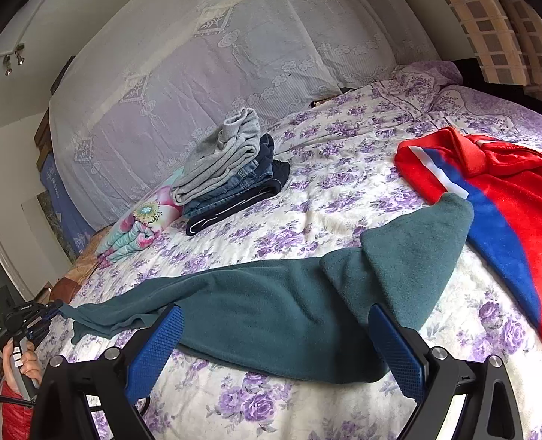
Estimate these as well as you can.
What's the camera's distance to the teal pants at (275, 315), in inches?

7.0 in

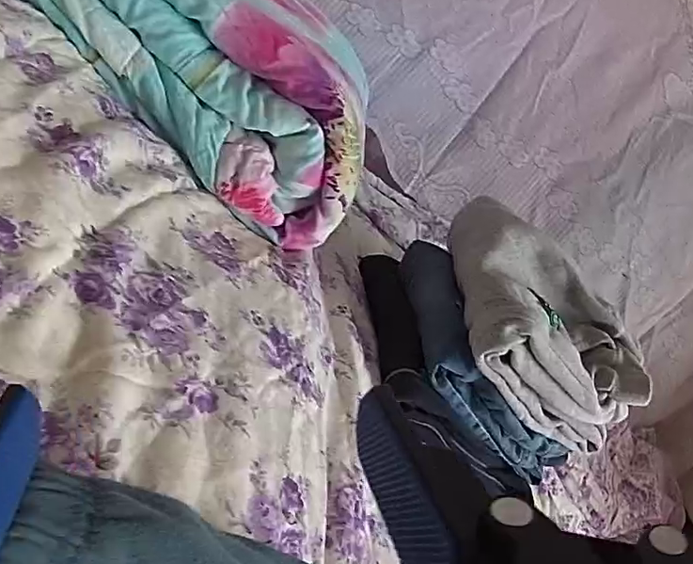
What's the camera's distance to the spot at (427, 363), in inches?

17.8 in

